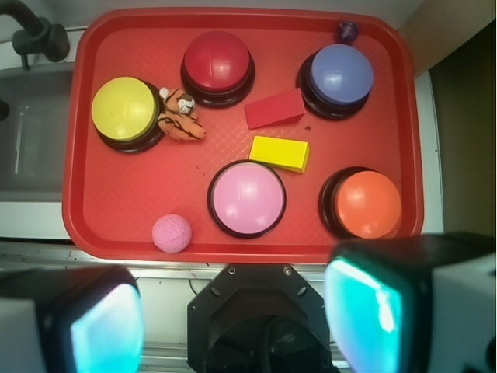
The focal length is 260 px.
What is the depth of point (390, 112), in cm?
30.9
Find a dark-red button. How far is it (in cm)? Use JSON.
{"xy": [218, 62], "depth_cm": 27.4}
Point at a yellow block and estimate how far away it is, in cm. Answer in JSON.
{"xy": [279, 153], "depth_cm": 28.5}
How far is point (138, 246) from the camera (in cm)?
28.8
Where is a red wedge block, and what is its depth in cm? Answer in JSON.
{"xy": [273, 108], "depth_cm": 28.9}
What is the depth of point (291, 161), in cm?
28.0
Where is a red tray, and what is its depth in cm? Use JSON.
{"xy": [124, 210], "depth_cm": 29.6}
